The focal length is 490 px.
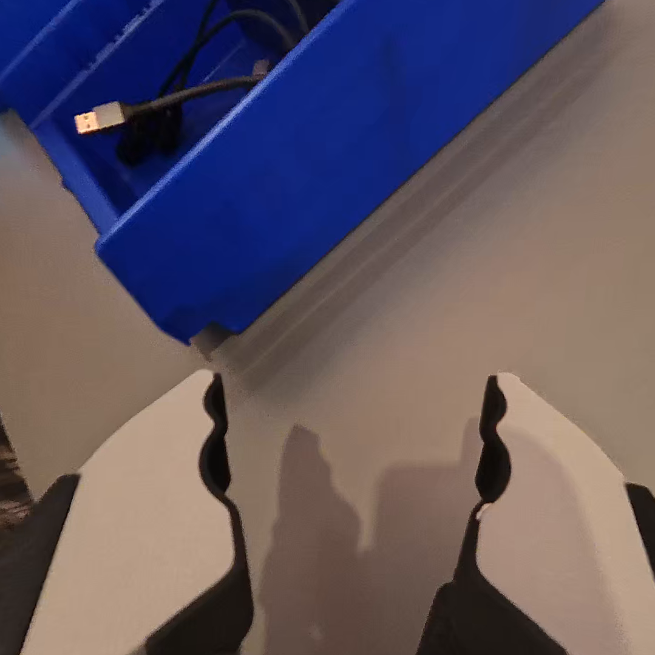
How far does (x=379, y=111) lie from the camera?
0.753 feet

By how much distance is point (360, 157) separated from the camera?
242 mm

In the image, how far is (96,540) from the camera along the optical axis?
0.073m

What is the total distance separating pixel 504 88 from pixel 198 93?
0.604ft

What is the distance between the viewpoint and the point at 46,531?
7.5 centimetres

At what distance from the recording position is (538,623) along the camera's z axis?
57 mm

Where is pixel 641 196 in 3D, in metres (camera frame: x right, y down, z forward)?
(0.142, -0.055, 0.224)

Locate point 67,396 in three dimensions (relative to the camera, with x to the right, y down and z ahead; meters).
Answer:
(-0.160, 0.048, 0.311)

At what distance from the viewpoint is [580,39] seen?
275mm

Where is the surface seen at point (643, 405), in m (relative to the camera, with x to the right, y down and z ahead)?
(0.127, 0.033, 0.184)

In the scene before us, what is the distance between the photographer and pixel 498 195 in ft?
0.831

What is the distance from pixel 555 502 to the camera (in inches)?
3.07

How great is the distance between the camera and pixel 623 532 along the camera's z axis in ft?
0.233
